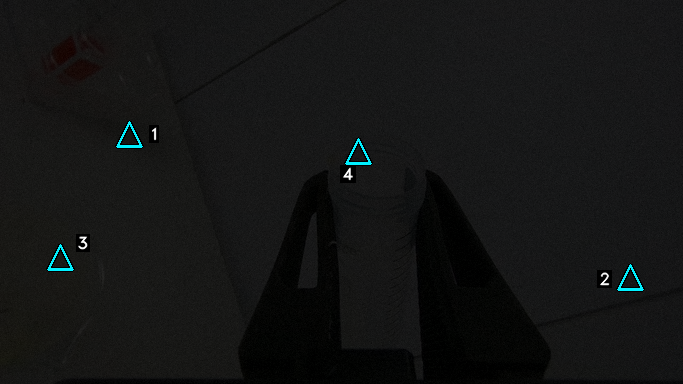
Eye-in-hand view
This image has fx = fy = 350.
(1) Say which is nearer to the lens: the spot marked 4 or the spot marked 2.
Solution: the spot marked 4
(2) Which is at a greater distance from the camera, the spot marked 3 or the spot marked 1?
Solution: the spot marked 1
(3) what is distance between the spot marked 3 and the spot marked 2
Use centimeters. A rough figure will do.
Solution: 47 cm
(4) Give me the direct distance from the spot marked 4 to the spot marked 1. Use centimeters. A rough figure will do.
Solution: 31 cm
